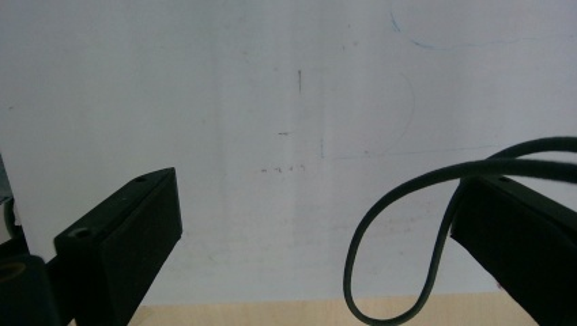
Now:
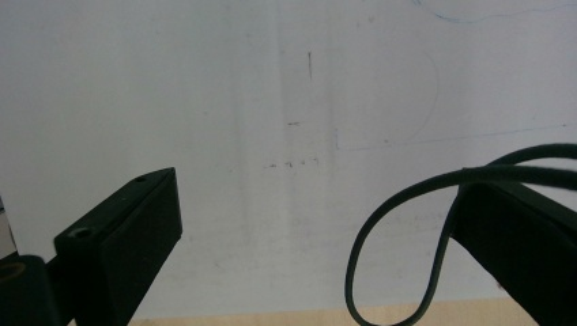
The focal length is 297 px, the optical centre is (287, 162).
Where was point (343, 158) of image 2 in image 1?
[327, 165]
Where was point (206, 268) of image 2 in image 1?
[200, 261]
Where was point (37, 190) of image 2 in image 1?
[45, 186]
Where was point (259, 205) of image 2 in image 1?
[250, 206]
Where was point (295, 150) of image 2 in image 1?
[285, 157]
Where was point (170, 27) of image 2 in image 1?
[174, 43]
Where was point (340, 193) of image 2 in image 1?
[324, 197]
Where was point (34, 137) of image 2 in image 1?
[44, 138]
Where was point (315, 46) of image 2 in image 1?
[304, 65]
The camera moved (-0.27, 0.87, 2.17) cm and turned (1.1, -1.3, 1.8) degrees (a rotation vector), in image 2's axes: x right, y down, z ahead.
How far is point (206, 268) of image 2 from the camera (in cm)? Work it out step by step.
Match in image 1: (200, 261)
Lens distortion: small
With the camera's turn undone = (200, 261) rotated by (-1.1, 1.3, -1.8) degrees = (210, 269)
Parallax in x = 210 - 206 = 4 px, too small to triangulate
Depth: about 22.2 cm
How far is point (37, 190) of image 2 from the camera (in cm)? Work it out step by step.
Match in image 1: (45, 186)
Lens distortion: small
With the camera's turn undone = (45, 186) rotated by (-1.1, 1.3, -1.8) degrees = (56, 199)
Parallax in x = 56 - 37 = 19 px
Pixels from centre = 56 - 287 = -231 px
Depth = (focal length * move right - pixels from centre * move ahead) / parallax = (297 * (-0.27) - (-231) * 2.17) / 19 = (-80.19 - (-501.27)) / 19 = 421.08 / 19 = 22.2 cm
